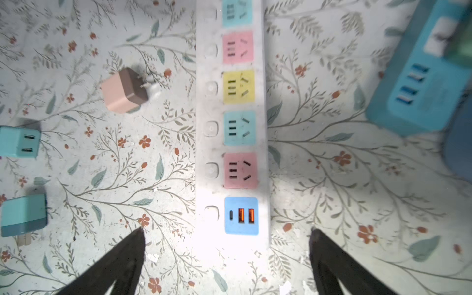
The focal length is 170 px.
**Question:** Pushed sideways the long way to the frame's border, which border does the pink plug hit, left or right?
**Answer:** right

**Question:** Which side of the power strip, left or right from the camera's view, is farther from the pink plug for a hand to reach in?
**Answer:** right

